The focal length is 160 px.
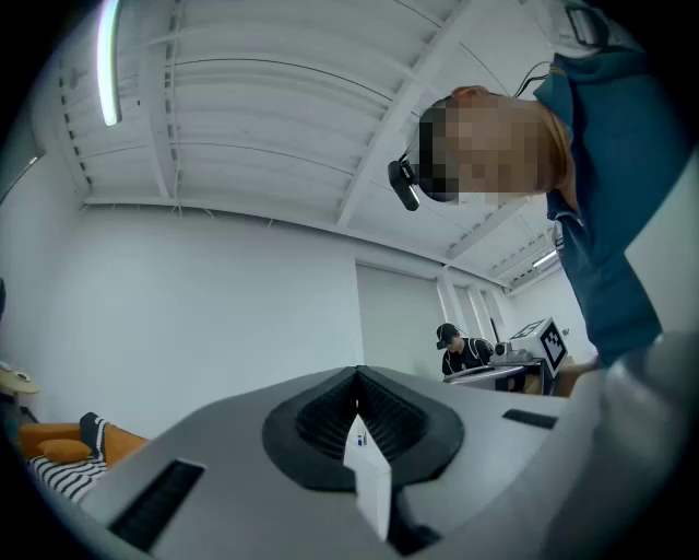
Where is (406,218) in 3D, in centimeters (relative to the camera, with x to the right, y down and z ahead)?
(63.5, -72.5, 175.4)

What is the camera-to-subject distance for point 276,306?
45.75 inches

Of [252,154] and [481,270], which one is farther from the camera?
[481,270]

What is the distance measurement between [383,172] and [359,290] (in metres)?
1.17

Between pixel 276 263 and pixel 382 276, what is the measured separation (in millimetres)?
1216

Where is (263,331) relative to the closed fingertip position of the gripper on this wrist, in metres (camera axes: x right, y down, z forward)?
(-0.613, 0.295, 0.930)

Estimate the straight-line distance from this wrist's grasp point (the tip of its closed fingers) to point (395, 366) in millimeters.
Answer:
1601

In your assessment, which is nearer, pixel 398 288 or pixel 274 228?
pixel 274 228

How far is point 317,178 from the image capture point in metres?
1.31

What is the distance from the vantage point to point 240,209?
126.3cm

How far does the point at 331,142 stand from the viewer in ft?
3.45

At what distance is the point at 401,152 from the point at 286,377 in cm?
189.8

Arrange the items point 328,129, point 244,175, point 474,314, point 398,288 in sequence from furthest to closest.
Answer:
point 474,314 > point 398,288 > point 244,175 > point 328,129

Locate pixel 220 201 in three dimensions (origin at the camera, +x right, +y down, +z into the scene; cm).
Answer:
(-118.8, -72.7, 117.8)

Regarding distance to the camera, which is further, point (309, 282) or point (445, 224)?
point (445, 224)

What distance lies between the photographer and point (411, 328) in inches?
69.37

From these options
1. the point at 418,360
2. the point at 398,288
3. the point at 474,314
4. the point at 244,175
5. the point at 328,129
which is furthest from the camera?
the point at 474,314

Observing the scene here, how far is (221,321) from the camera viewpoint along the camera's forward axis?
956 mm

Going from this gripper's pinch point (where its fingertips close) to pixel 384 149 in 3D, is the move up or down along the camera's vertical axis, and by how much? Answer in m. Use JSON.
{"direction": "up", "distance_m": 1.015}

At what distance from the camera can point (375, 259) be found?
1918mm

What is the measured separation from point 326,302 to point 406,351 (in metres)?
0.99

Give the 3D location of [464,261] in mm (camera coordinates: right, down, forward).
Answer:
(1914, -335, 2448)

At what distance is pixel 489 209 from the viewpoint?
5.349ft

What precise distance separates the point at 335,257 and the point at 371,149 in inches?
39.22

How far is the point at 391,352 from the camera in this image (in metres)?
1.51

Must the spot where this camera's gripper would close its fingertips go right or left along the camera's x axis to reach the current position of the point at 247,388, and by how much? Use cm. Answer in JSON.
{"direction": "left", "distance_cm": 65.6}

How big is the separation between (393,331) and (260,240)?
1.58 m
